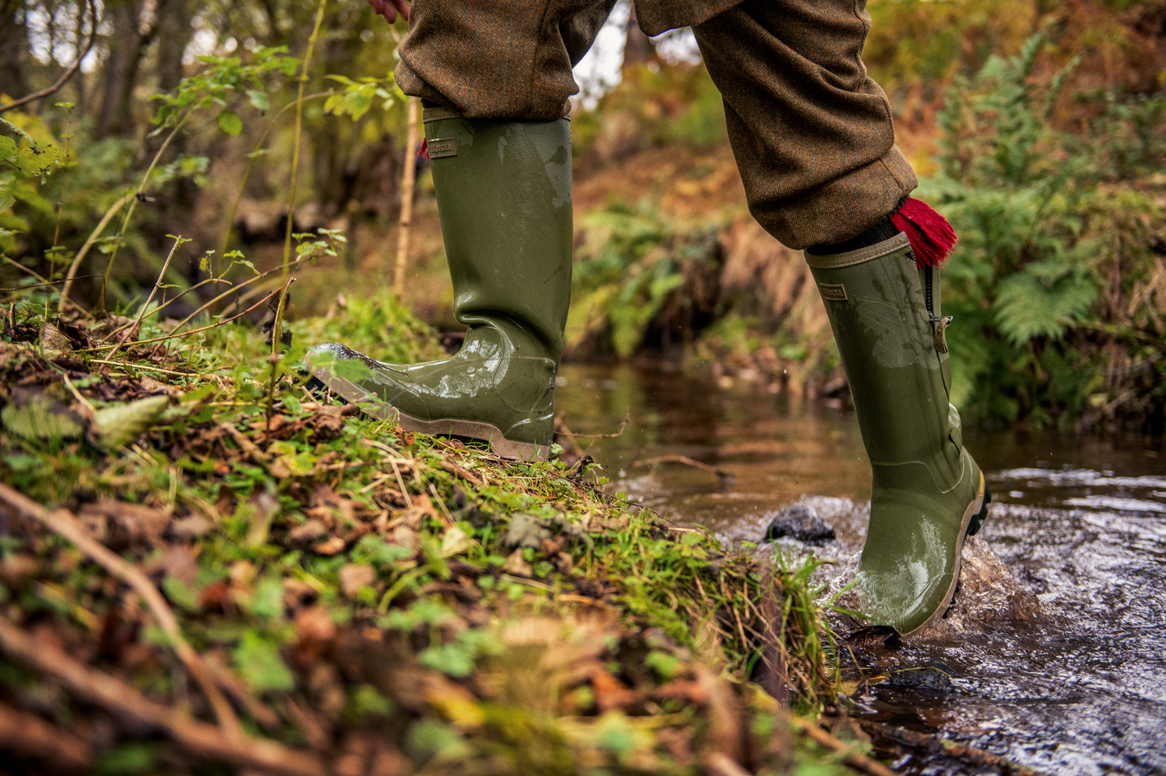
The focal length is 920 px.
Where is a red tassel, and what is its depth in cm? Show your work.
Location: (925, 233)
Opposite edges: (904, 202), (943, 261)
Span in pixels = √((943 − 904)² + (261 − 202)²) = 71 px
Physical span ≈ 7.3 cm
Depth = focal length × physical span / span in pixels = 920 × 7.3 / 71 = 94.6 cm
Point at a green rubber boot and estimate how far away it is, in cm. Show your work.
Location: (904, 429)
Opposite edges: (879, 243), (928, 621)
Span in pixels = √((928 − 879)² + (621 − 243)²) = 381 px
Physical span ≈ 40.2 cm
Depth = focal length × physical span / span in pixels = 920 × 40.2 / 381 = 97.1 cm
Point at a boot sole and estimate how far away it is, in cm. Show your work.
Location: (436, 425)
Opposite edges: (312, 376), (548, 458)
Span in pixels = √((548 − 312)² + (458 − 376)²) = 250 px
Physical span ≈ 26.3 cm
Depth = focal length × physical span / span in pixels = 920 × 26.3 / 250 = 96.8 cm
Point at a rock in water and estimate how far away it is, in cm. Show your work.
Location: (800, 525)
Opposite edges: (769, 523), (833, 529)
Span in pixels = √((833 − 769)² + (529 − 523)²) = 64 px
Physical span ≈ 7.8 cm
Depth = focal length × physical span / span in pixels = 920 × 7.8 / 64 = 112.1 cm
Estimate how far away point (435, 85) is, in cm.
94.5
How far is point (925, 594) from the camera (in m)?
0.901
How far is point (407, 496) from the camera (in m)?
0.725
